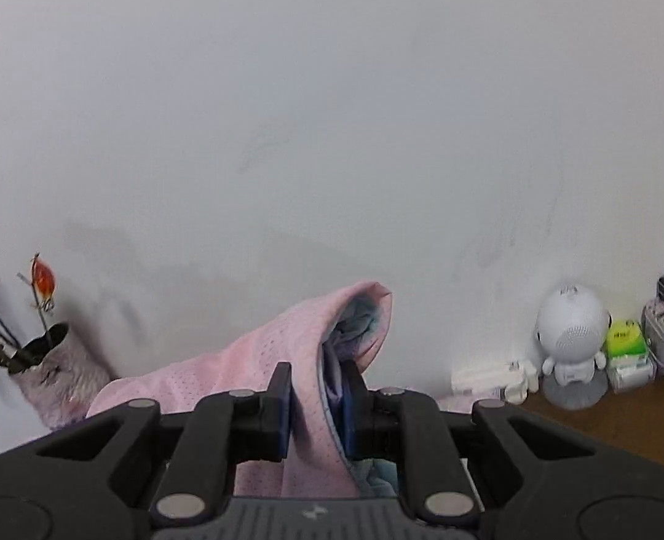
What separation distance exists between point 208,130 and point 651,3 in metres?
0.485

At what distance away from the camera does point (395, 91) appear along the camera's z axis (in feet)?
1.344

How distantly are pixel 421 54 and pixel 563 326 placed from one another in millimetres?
306

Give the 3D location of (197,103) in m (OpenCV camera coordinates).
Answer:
(-0.138, -0.172, 0.438)

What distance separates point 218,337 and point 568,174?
0.463 metres

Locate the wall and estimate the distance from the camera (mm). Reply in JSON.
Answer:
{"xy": [318, 60], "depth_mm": 404}

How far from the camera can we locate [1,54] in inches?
16.73

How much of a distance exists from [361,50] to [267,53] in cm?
9.1

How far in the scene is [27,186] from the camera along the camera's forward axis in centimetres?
51.2

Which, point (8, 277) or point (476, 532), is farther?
point (8, 277)

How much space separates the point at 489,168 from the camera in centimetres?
43.4

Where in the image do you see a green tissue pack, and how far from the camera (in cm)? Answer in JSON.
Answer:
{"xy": [625, 337], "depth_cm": 45.5}

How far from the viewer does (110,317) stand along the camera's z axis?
597mm

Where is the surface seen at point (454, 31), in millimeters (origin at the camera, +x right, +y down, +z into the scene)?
(115, -220, 373)

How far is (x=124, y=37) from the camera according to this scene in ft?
1.342

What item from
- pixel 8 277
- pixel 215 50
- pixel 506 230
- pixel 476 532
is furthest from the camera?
pixel 8 277

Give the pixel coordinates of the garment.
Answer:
[256,355]

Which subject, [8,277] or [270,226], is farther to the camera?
[8,277]

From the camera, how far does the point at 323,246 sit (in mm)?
500

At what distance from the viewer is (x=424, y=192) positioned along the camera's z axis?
0.455 meters

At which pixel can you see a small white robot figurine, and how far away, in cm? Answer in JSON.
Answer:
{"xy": [573, 343], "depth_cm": 43.0}
